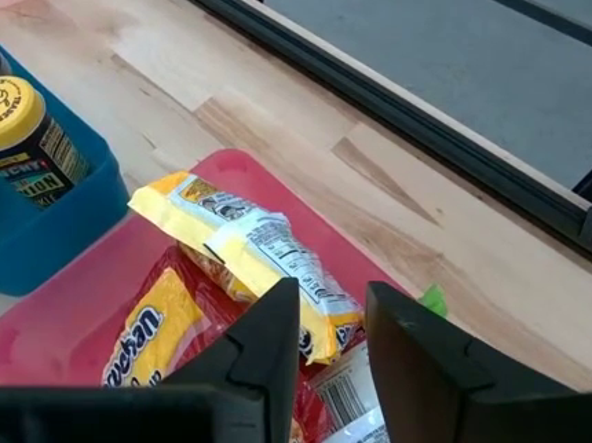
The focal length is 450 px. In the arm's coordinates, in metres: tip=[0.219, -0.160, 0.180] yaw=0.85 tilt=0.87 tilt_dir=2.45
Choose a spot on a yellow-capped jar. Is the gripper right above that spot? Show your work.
Yellow-capped jar: pixel (6, 128)
Where the gripper would land: (325, 375)
Offset right in the picture ~ -0.175 m
Offset up in the picture ~ 0.130 m
Picture right, in the arm's axes = (cos(yaw), sin(yaw)) = (cos(0.85), sin(0.85)) = (0.660, 0.751)
Picture up, in the arm's axes = (-sin(yaw), cos(yaw)) = (-0.751, 0.660)
Move = offset right * picture right + offset up * picture up = -0.175 * (0.660, 0.751) + 0.130 * (-0.751, 0.660) = (-0.213, -0.046) m
New position = tip + move = (0.219, -0.160) + (-0.213, -0.046) = (0.006, -0.206) m
Length of the move = sqrt((-0.213)**2 + (-0.046)**2) = 0.218 m
Lined up (within 0.02 m)? 0.218 >= 0.02, so no
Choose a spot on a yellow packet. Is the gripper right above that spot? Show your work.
Yellow packet: pixel (216, 222)
Where the gripper would land: (325, 375)
Offset right in the picture ~ -0.048 m
Offset up in the picture ~ 0.062 m
Picture right, in the arm's axes = (cos(yaw), sin(yaw)) = (cos(0.85), sin(0.85)) = (0.660, 0.751)
Picture up, in the arm's axes = (-sin(yaw), cos(yaw)) = (-0.751, 0.660)
Move = offset right * picture right + offset up * picture up = -0.048 * (0.660, 0.751) + 0.062 * (-0.751, 0.660) = (-0.078, 0.005) m
New position = tip + move = (0.219, -0.160) + (-0.078, 0.005) = (0.141, -0.155) m
Length of the move = sqrt((-0.078)**2 + 0.005**2) = 0.078 m
Lined up (within 0.02 m)? 0.078 >= 0.02, so no
